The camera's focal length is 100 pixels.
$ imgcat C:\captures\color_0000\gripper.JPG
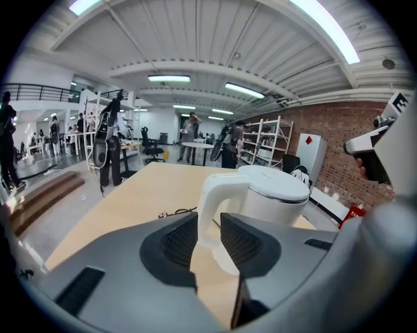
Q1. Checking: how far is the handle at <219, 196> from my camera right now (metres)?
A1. 0.13 metres

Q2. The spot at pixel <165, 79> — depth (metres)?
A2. 1.97 metres

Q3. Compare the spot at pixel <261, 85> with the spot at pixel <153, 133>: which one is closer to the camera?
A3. The spot at pixel <261, 85>

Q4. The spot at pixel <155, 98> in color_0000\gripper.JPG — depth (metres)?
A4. 4.10 metres

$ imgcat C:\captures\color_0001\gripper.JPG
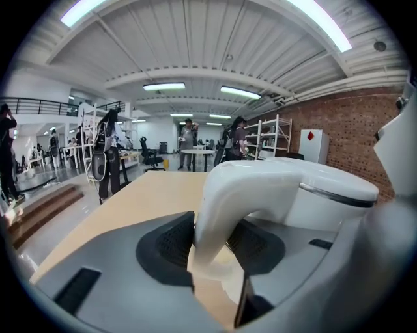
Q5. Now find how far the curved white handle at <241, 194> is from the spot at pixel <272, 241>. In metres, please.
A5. 0.04 metres

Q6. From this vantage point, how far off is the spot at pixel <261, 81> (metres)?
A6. 1.99 metres

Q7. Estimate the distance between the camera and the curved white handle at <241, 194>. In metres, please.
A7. 0.06 metres

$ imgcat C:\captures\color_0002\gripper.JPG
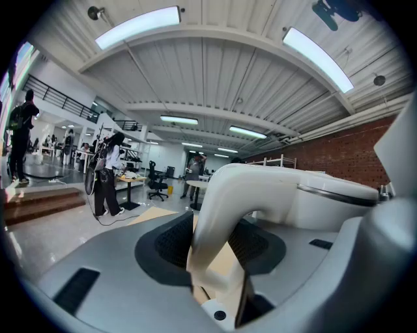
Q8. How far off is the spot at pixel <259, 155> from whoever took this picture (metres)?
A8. 5.08 metres

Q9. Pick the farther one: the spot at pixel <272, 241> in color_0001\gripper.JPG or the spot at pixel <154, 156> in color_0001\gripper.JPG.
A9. The spot at pixel <154, 156> in color_0001\gripper.JPG

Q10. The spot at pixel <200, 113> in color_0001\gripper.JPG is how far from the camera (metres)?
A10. 4.80 metres

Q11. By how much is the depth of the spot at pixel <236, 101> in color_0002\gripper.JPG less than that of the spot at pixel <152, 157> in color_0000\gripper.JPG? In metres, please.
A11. 1.41 metres

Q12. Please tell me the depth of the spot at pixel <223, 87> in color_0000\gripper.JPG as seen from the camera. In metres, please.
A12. 2.93 metres

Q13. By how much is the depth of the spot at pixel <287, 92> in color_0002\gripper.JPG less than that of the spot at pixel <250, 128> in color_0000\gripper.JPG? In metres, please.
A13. 3.36 metres

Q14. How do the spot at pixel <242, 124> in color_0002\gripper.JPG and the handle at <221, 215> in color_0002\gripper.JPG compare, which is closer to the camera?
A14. The handle at <221, 215> in color_0002\gripper.JPG

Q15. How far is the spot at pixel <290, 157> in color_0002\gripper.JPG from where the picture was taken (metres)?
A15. 2.89 metres

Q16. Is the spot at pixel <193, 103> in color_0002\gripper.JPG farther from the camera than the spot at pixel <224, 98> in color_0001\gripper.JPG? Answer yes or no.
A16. No

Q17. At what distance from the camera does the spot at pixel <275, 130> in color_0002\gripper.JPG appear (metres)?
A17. 2.57 metres

